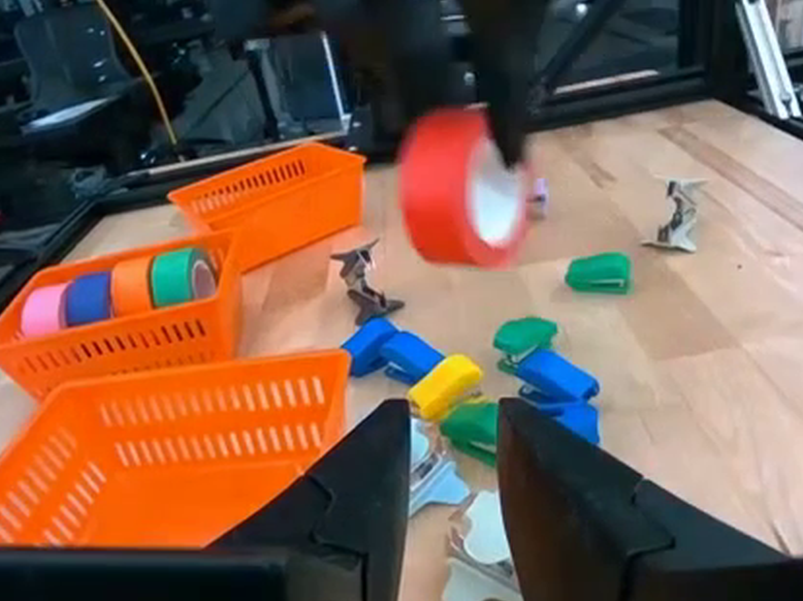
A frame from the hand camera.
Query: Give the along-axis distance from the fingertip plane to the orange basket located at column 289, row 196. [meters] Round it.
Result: 0.43
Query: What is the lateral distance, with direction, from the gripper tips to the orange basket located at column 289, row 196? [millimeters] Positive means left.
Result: +97
